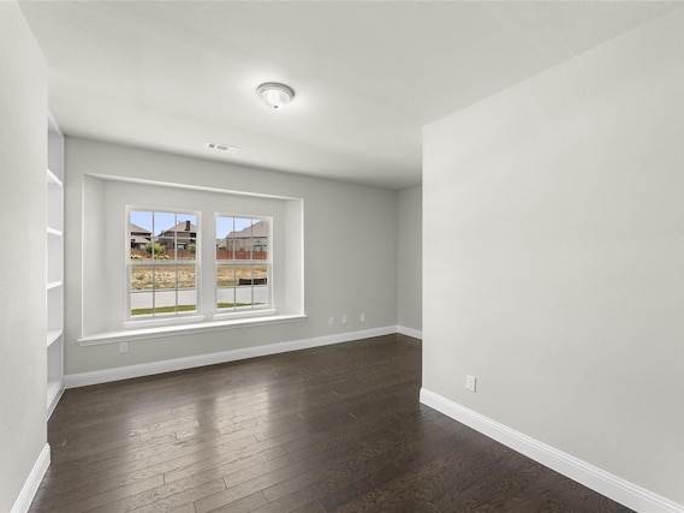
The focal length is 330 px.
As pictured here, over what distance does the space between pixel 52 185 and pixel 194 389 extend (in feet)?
7.95

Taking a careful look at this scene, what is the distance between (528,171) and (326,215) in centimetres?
324

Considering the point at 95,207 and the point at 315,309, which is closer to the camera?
the point at 95,207

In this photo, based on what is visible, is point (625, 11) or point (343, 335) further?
point (343, 335)

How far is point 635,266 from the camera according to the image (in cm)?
171

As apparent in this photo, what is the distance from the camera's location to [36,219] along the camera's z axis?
192 centimetres

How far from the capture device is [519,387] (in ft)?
7.32

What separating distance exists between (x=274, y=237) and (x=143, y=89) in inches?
109

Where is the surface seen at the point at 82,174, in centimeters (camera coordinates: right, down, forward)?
(-268, -85, 342)

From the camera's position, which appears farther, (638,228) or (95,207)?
(95,207)

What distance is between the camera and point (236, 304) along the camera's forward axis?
4.72m

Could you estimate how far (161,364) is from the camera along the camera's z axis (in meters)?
3.81

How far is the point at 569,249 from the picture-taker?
1.98 meters

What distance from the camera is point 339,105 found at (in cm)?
263

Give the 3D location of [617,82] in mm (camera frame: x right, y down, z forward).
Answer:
(1531, -968, 1783)

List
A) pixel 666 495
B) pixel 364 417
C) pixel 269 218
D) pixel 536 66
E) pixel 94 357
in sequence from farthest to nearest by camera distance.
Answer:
pixel 269 218, pixel 94 357, pixel 364 417, pixel 536 66, pixel 666 495

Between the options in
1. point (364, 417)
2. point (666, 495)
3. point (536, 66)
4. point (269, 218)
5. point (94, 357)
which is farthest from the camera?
point (269, 218)

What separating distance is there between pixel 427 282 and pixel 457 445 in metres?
1.30

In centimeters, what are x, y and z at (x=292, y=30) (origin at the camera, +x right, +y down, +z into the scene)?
(-27, -123, 178)

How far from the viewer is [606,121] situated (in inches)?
71.5

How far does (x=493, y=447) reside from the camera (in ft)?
7.50

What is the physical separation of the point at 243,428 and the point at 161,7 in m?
2.75

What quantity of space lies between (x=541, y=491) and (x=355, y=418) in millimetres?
1353
